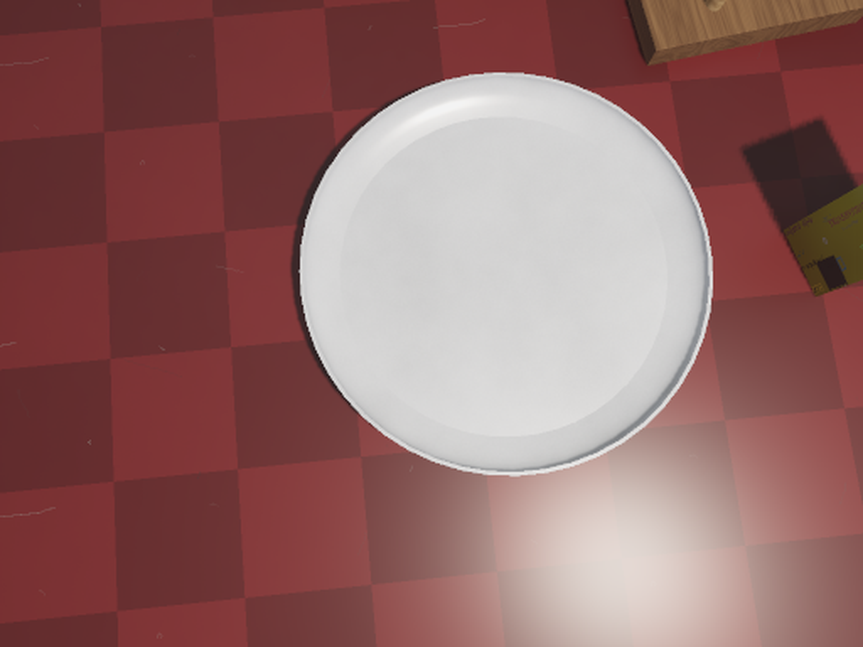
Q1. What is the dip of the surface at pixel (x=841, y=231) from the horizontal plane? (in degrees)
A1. 90°

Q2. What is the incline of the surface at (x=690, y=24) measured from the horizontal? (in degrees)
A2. 0°

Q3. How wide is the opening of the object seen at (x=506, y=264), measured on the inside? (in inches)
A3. 7 in

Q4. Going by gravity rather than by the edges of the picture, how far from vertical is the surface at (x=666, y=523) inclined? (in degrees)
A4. 90°

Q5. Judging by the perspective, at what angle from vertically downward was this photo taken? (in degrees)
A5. 9°

